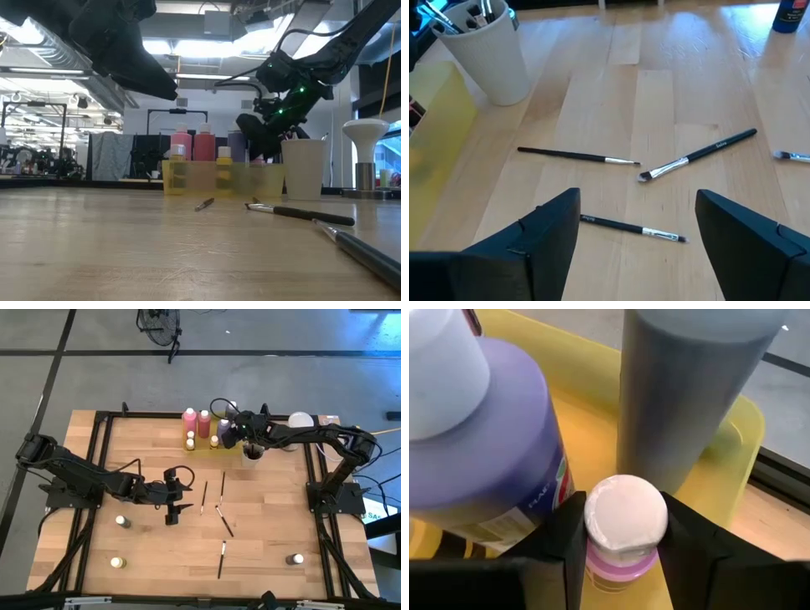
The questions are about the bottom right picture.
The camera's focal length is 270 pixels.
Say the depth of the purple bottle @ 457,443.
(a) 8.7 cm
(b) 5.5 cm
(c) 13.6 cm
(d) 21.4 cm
(b) 5.5 cm
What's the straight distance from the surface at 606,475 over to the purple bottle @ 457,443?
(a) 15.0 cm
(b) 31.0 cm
(a) 15.0 cm
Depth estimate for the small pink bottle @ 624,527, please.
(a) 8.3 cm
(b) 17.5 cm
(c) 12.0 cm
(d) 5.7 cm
(a) 8.3 cm
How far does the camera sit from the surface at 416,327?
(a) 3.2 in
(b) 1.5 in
(b) 1.5 in
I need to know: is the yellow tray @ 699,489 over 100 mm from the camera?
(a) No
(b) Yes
(b) Yes
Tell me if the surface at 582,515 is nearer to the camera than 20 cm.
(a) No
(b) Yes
(b) Yes
